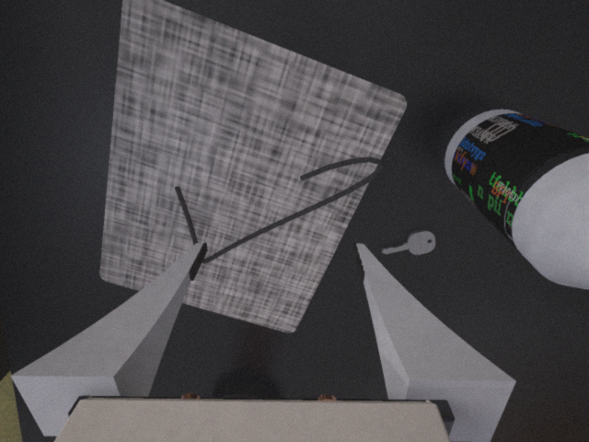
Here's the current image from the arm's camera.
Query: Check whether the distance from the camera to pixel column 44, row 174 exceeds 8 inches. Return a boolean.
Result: true
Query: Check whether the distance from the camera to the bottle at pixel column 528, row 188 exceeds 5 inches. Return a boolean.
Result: true
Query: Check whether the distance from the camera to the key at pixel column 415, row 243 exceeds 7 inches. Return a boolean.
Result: true
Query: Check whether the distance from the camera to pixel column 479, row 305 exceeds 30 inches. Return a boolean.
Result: false
